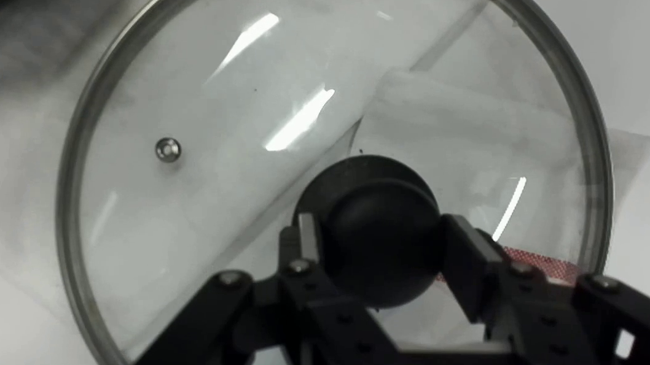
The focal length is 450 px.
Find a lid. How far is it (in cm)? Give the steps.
Location: (278, 71)
Endpoints: (58, 197), (586, 78)
Size in the image = sqrt((586 - 58)^2 + (197 - 78)^2) = 541 px
True size: about 24.3 cm
Distance = focal length * true size / size in the image = 450 * 24.3 / 541 = 20.2 cm
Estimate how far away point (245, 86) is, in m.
0.202
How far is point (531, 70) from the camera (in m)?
0.219
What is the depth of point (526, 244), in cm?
22.8
